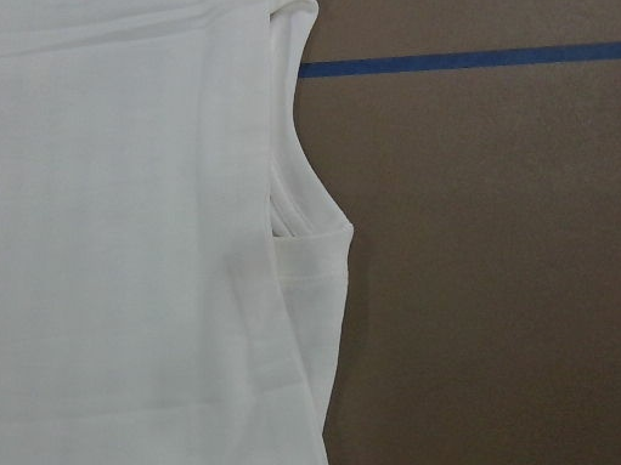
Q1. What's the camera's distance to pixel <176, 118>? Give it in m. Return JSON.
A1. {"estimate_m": 0.330}

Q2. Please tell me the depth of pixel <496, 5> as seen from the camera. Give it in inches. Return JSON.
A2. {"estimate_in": 12.3}

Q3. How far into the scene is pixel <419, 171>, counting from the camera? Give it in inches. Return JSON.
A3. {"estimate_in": 11.4}

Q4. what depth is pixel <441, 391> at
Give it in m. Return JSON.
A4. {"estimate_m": 0.254}

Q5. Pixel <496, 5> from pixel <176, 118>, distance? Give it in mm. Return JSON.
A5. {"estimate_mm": 193}

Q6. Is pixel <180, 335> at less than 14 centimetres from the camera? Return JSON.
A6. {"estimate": false}

